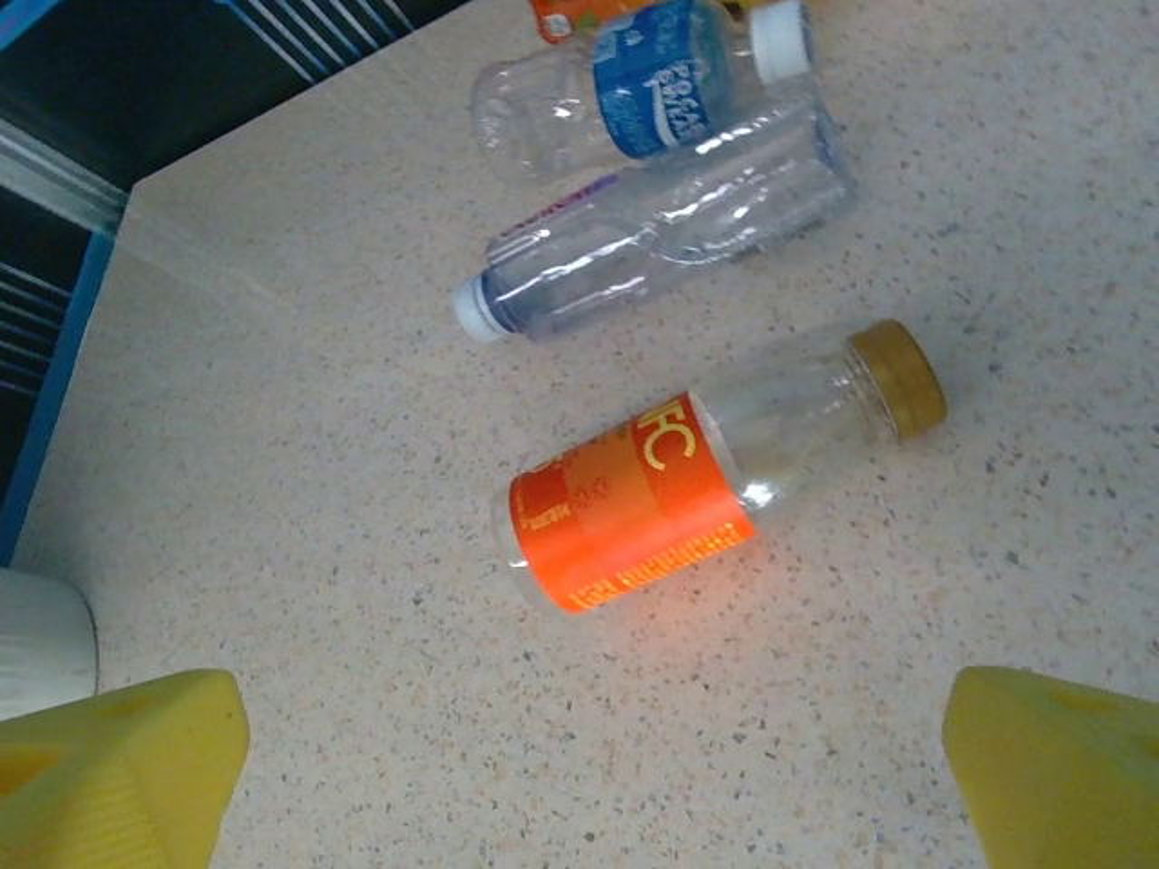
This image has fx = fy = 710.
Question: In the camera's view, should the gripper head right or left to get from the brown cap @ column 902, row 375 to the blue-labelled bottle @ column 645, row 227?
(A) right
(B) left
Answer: B

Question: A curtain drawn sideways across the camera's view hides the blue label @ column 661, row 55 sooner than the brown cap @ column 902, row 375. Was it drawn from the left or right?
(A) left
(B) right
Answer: A

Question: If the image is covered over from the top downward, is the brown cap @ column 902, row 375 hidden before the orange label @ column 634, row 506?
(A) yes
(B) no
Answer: A

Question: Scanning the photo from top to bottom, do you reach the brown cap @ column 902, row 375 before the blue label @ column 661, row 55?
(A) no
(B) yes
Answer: A

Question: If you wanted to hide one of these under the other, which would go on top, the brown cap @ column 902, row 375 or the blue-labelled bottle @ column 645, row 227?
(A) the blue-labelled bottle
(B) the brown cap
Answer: A

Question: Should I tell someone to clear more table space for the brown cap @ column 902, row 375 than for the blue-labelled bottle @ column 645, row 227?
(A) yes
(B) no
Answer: B

